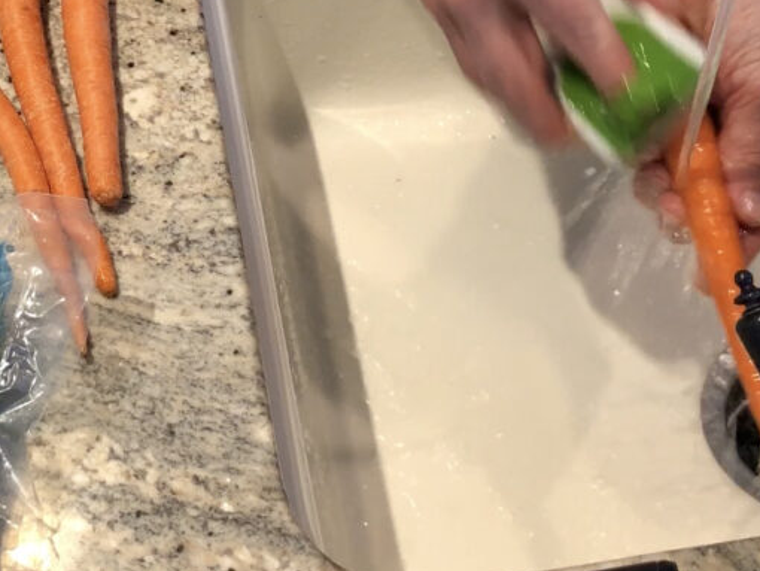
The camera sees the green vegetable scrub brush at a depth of one hundred seven centimetres.
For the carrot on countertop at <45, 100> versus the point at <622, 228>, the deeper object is the point at <622, 228>.
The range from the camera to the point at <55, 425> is one hundred two centimetres.
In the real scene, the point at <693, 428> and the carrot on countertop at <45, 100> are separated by thirty-nine centimetres, point to point.
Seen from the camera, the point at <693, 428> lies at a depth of one hundred twenty-two centimetres.
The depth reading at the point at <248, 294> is one hundred seven centimetres.
